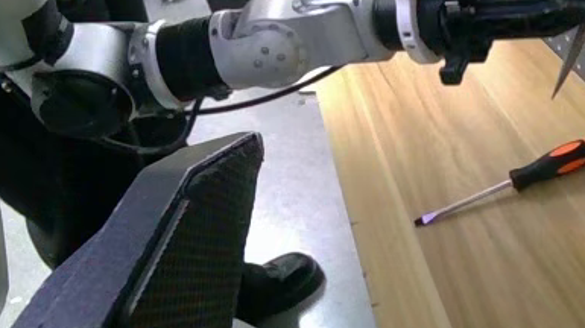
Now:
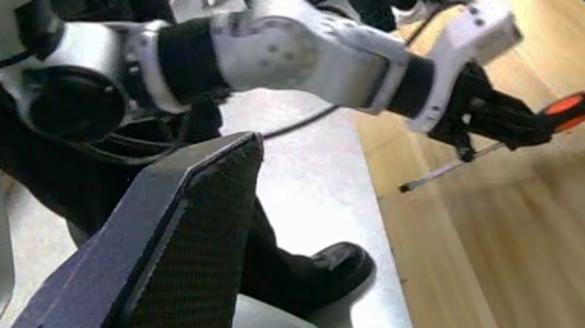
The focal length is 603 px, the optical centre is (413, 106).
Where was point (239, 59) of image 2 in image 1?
moved
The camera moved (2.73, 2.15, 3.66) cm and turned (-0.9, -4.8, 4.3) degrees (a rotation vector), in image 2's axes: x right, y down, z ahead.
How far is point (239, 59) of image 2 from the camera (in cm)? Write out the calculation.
Match in image 1: it moved, so can't triangulate
Estimated depth ≈ 40.4 cm
